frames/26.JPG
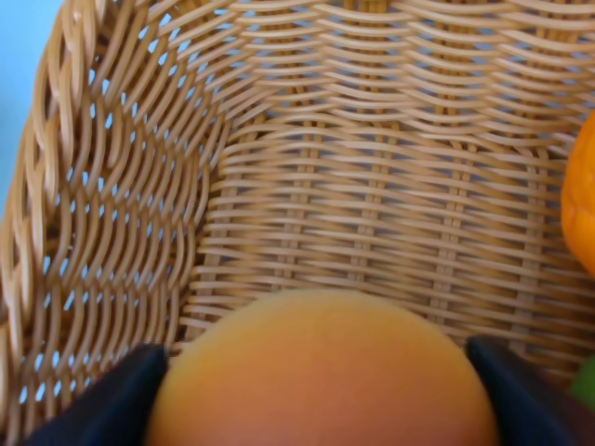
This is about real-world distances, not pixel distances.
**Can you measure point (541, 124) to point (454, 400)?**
13 cm.

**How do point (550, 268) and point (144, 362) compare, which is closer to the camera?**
Point (144, 362).

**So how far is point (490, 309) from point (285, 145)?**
9 cm.

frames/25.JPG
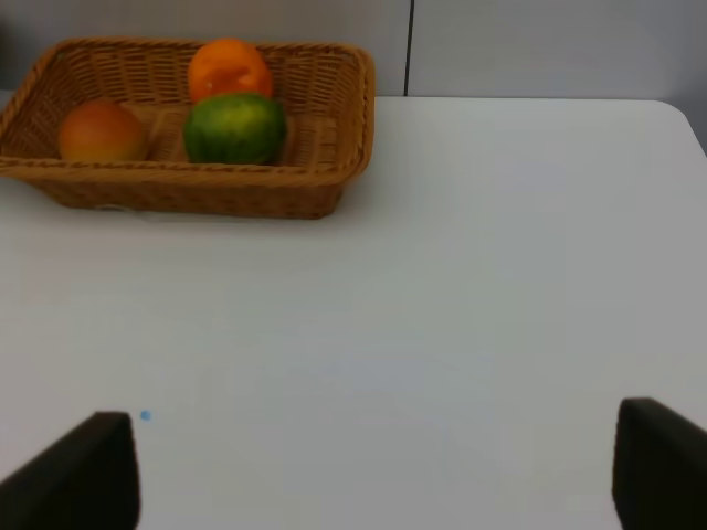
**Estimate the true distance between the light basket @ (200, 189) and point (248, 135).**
6 cm.

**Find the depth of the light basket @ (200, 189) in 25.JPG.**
50 cm.

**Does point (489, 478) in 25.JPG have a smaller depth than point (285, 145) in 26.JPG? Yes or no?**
No.

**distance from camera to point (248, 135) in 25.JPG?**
52 cm.

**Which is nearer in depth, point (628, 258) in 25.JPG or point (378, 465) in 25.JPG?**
Point (378, 465) in 25.JPG.

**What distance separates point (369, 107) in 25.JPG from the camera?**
53 cm.

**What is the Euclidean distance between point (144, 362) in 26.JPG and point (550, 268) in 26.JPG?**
15 cm.

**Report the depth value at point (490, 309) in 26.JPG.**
19 cm.

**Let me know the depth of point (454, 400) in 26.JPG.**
10 cm.

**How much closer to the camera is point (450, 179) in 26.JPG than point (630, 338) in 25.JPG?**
26 cm.

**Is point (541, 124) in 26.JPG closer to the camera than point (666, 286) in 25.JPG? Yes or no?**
Yes.

